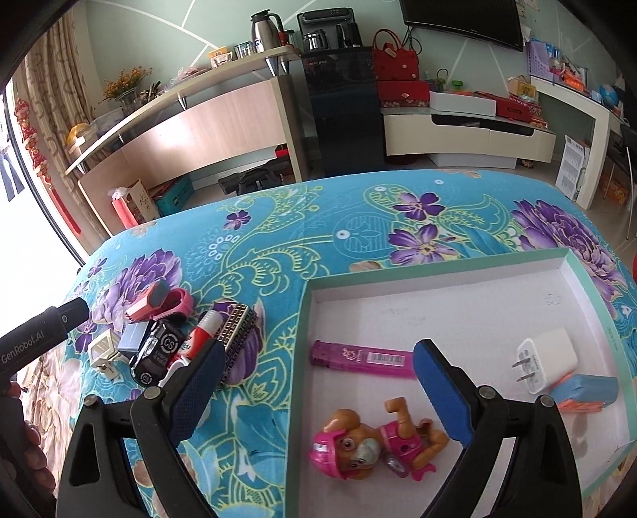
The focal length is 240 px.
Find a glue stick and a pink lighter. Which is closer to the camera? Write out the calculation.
Glue stick: pixel (201, 333), depth ≈ 20.1 cm
Pink lighter: pixel (364, 358), depth ≈ 16.2 cm
Comparison: 16.2 < 20.1
Closer: pink lighter
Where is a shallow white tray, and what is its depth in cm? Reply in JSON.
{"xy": [450, 279], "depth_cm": 19.2}
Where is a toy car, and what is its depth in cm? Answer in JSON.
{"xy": [155, 351], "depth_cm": 17.7}
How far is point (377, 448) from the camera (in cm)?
10.3
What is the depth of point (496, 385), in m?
0.130
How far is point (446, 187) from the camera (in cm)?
29.3
